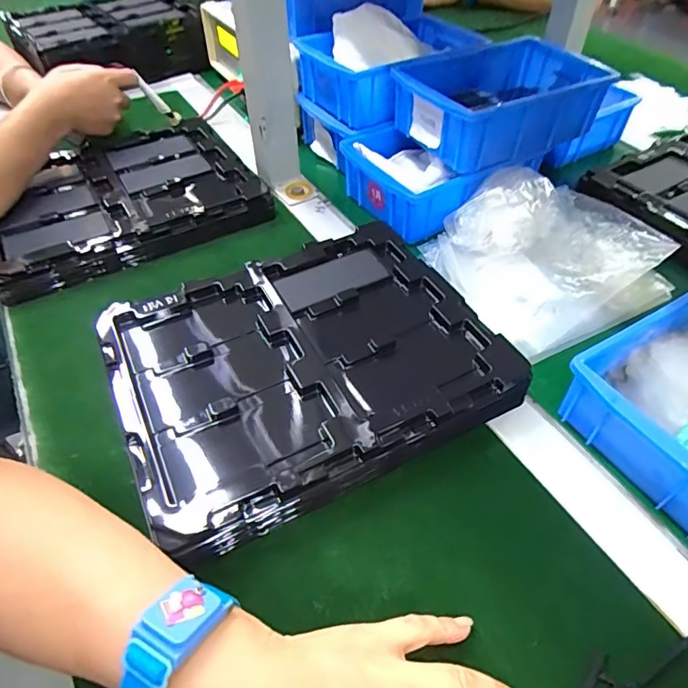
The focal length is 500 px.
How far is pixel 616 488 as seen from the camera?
13.80 inches

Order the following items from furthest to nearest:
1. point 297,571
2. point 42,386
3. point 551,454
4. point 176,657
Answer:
1. point 42,386
2. point 551,454
3. point 297,571
4. point 176,657

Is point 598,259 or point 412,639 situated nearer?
point 412,639

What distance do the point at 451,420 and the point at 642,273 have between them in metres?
0.27

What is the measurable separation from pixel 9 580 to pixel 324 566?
168mm

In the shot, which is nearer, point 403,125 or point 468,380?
point 468,380

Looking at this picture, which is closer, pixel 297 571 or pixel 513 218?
pixel 297 571

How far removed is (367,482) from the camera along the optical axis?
34.7cm

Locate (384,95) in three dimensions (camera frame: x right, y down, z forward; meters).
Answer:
(0.043, -0.267, 0.540)

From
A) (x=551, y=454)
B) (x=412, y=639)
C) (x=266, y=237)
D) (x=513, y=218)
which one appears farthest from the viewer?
(x=266, y=237)

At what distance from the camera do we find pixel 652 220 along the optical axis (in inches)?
20.15

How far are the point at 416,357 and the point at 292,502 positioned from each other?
0.16m

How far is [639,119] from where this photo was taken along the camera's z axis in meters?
0.70

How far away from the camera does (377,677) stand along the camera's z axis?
237 millimetres

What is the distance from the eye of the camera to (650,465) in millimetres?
325

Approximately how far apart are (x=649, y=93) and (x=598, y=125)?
0.646 feet

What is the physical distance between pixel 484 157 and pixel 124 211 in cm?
37.0

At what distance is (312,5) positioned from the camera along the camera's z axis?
23.81 inches

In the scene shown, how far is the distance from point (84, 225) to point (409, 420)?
0.39 meters

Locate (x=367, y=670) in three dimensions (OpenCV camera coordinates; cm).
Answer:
(1.1, 15.4, 23.8)

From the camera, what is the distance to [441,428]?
0.35m

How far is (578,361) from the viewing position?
34.1 cm

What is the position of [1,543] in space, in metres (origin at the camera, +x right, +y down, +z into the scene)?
(-0.172, 0.101, 0.253)
